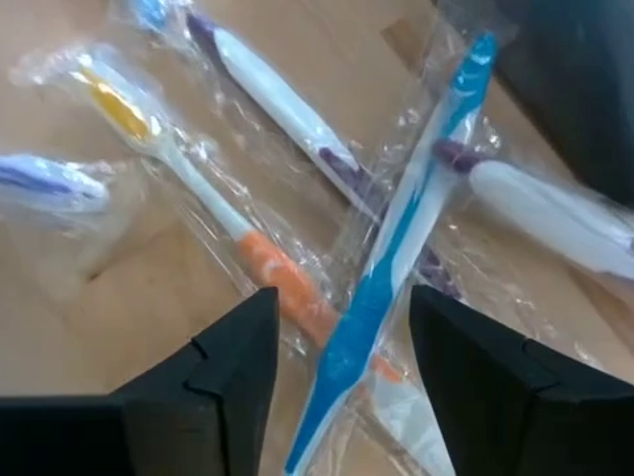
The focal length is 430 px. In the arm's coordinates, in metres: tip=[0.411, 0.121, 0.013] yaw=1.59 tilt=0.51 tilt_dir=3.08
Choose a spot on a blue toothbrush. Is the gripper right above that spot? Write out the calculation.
Blue toothbrush: at (399, 247)
Spot straight below the gripper: (352, 307)
Error right in the image: about 0.013 m
Error up in the image: about 0.017 m
Image right, in the arm's axes = (cos(yaw), sin(yaw)) = (cos(1.59), sin(1.59)) = (-0.019, 1.000)
Image up, in the arm's axes = (-sin(yaw), cos(yaw)) = (-1.000, -0.019)
Move = error right * image right + error up * image up = 0.013 * (-0.019, 1.000) + 0.017 * (-1.000, -0.019) = (-0.017, 0.013) m
Target = tip + move = (0.411, 0.121) + (-0.017, 0.013) = (0.394, 0.134) m
Distance to move = sqrt((-0.017)^2 + 0.013^2) = 0.021 m
Lined up (within 0.02 m)? 0.021 >= 0.02, so no
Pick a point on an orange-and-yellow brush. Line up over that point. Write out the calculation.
Orange-and-yellow brush: at (200, 193)
Spot straight below the gripper: (352, 307)
Error right in the image: about -0.043 m
Error up in the image: about 0.033 m
Image right, in the arm's axes = (cos(yaw), sin(yaw)) = (cos(1.59), sin(1.59)) = (-0.019, 1.000)
Image up, in the arm's axes = (-sin(yaw), cos(yaw)) = (-1.000, -0.019)
Move = error right * image right + error up * image up = -0.043 * (-0.019, 1.000) + 0.033 * (-1.000, -0.019) = (-0.032, -0.044) m
Target = tip + move = (0.411, 0.121) + (-0.032, -0.044) = (0.379, 0.077) m
Distance to move = sqrt((-0.032)^2 + (-0.044)^2) = 0.054 m
Lined up to begin with (within 0.02 m)? 0.054 >= 0.02, so no
